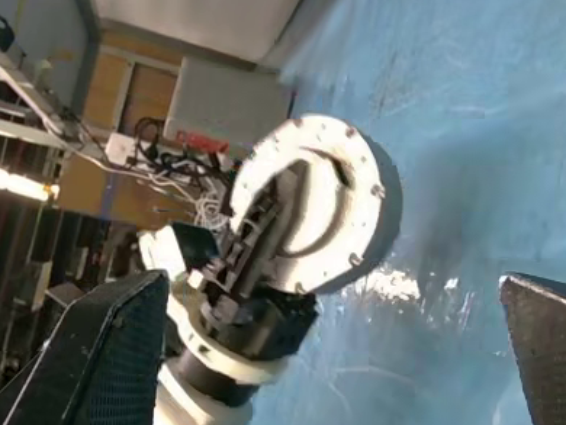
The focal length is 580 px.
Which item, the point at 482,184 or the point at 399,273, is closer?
the point at 482,184

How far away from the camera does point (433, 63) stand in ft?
1.200

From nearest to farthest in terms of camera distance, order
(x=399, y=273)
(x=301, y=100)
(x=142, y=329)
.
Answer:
(x=142, y=329) → (x=399, y=273) → (x=301, y=100)

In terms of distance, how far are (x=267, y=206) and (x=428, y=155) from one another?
119 mm

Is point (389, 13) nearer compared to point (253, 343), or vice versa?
point (253, 343)

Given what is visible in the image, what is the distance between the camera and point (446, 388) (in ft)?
0.812

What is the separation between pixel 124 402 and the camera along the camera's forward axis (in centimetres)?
7.8

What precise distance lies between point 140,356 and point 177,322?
20.8 cm

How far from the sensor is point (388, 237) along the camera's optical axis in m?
0.245

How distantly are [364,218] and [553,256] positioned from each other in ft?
0.240

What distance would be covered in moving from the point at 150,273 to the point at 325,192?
158 millimetres

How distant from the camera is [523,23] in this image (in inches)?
10.72

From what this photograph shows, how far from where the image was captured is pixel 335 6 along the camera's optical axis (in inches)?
27.32

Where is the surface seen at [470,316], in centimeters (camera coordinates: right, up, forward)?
(8.1, -4.5, 24.5)

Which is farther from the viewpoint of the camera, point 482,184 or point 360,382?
point 360,382

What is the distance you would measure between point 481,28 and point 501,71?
1.82 inches

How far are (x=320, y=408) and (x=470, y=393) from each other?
0.583 feet

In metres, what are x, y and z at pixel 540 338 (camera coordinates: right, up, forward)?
(0.041, -0.020, 0.091)

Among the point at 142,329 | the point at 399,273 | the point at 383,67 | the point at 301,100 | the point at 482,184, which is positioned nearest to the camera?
the point at 142,329

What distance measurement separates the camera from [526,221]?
0.228 m

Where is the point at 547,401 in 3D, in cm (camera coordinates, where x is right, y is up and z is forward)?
(4.1, -2.9, 8.8)

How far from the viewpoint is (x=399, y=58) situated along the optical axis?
16.83 inches

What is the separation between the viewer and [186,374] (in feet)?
0.967
